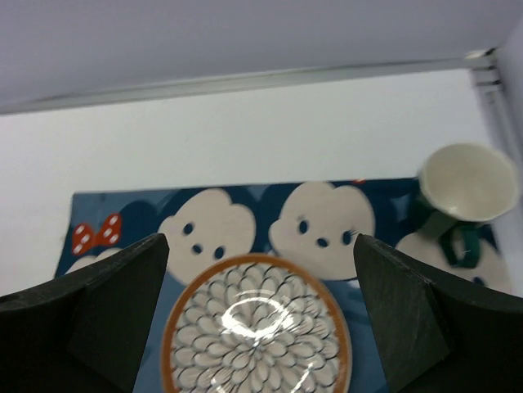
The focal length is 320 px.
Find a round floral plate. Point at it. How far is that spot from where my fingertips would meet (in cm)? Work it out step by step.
Where the fingertips would meet: at (258, 240), depth: about 14.9 cm
Round floral plate: at (255, 325), depth: about 37.4 cm
Ahead = object depth - fingertip depth = 37.4 - 14.9 = 22.5 cm
Right of the fingertips: about -0.4 cm
Down from the fingertips: about 13.1 cm
Straight-line distance = sqrt(ahead^2 + right^2 + down^2) = sqrt(22.5^2 + (-0.4)^2 + 13.1^2) = 26.0 cm
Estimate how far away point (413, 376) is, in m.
0.090
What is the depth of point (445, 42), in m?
0.479
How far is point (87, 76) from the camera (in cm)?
57.8
